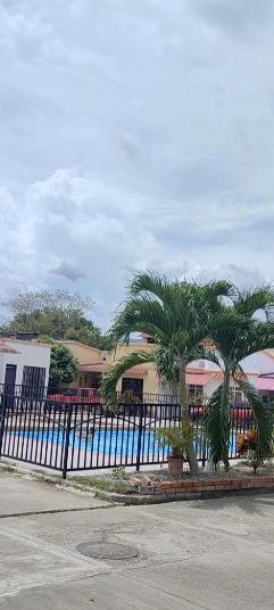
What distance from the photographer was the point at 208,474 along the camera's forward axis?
11093mm

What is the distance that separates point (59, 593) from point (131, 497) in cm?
415

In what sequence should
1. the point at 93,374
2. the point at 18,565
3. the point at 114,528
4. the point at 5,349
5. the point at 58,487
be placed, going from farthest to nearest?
the point at 93,374 → the point at 5,349 → the point at 58,487 → the point at 114,528 → the point at 18,565

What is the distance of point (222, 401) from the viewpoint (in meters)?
10.8

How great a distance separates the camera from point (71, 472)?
10.9m

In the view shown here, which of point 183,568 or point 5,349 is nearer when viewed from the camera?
point 183,568

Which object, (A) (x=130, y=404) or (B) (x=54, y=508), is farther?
(A) (x=130, y=404)

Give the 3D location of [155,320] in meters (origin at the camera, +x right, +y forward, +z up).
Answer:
(0.30, 10.97, -0.26)

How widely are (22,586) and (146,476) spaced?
16.8 feet

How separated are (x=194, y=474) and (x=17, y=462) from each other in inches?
125

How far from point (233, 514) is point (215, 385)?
988 inches

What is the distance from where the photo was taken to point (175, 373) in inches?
443

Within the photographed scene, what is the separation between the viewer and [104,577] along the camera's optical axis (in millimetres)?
5553

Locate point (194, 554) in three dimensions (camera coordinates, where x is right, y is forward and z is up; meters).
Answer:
(0.58, 6.62, -2.50)

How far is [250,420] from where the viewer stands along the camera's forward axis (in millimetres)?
12541

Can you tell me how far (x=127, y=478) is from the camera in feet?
32.6

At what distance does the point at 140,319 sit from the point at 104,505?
132 inches

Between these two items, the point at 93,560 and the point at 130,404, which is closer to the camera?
the point at 93,560

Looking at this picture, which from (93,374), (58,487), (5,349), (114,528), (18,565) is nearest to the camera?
(18,565)

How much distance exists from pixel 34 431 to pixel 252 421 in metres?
3.99

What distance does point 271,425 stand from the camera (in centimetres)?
1125

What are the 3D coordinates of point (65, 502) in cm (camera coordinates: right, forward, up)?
(-96, 876, -263)

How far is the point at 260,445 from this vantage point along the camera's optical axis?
36.7 ft
